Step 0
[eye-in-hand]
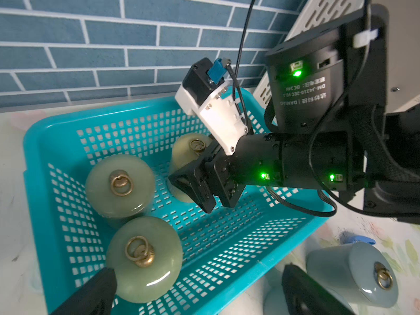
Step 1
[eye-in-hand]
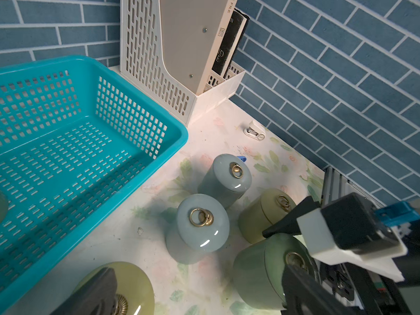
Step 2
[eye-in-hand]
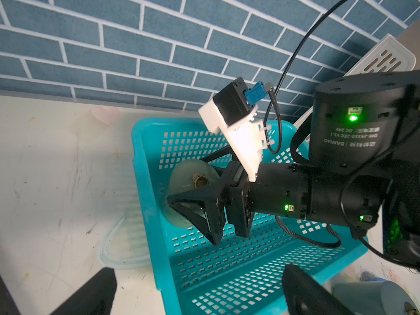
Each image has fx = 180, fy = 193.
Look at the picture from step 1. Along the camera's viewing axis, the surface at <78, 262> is 22.8 centimetres out.
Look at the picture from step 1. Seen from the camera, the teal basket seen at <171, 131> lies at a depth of 32.6 centimetres.
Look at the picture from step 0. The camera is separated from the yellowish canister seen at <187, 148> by 26.1 centimetres.
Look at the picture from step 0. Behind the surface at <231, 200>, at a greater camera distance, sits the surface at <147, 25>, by 13.8 centimetres.
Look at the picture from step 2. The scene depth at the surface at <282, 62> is 45.4 centimetres.
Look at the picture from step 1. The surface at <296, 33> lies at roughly 54.8 centimetres from the camera.
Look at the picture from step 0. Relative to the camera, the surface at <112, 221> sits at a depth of 20.5 centimetres.
